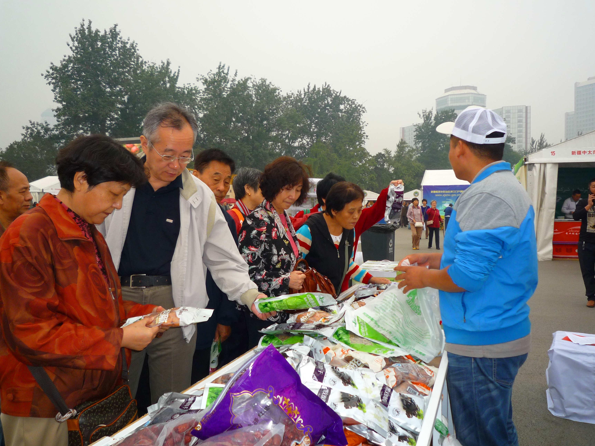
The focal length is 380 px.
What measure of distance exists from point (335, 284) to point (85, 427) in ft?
6.11

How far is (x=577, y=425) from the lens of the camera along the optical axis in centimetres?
293

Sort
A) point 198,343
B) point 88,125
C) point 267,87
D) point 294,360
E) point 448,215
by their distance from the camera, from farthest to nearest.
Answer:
point 267,87 → point 88,125 → point 448,215 → point 198,343 → point 294,360

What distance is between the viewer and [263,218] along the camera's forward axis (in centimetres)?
248

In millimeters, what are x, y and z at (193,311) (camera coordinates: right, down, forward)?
(-369, 311, 1334)

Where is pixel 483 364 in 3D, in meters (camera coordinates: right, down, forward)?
(0.81, 0.62, 1.65)

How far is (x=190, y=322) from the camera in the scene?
4.05 ft

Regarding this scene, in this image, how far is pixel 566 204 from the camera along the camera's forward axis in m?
11.3

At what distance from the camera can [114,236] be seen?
1.81 metres

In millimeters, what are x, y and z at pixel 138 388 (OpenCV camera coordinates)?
(-954, 996, 2267)

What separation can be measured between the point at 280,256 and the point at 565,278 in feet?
26.6

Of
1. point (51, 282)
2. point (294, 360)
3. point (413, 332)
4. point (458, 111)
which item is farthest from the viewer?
point (458, 111)

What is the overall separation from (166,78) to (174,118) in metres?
41.4

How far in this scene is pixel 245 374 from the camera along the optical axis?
103 centimetres

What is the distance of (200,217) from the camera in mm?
2037

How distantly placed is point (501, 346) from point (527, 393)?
7.69ft

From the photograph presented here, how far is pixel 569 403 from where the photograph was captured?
9.87ft

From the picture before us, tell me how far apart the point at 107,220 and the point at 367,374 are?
4.55 ft

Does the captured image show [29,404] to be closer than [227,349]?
Yes

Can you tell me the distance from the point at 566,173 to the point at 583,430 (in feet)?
42.1

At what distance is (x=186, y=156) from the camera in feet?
6.28

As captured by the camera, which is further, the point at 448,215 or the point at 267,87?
the point at 267,87
